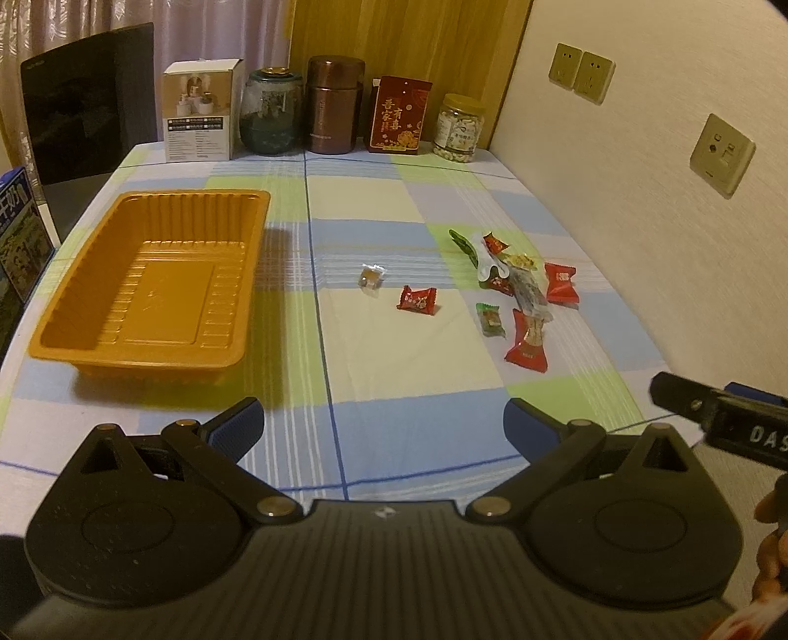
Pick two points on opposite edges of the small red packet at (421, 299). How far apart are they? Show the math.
Physical size ≈ 4.1 cm
Endpoints: (400, 296), (436, 302)
Size in pixels = √((436 - 400)² + (302 - 296)²) = 36 px
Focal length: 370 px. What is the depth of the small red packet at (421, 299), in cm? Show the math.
Depth = focal length · physical size / size in pixels = 370 · 4.1 / 36 = 42.1 cm
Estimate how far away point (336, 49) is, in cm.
61.2
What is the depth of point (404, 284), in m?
0.45
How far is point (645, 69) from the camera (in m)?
0.37
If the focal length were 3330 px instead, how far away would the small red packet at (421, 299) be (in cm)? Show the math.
Depth = focal length · physical size / size in pixels = 3330 · 4.1 / 36 = 379.2 cm
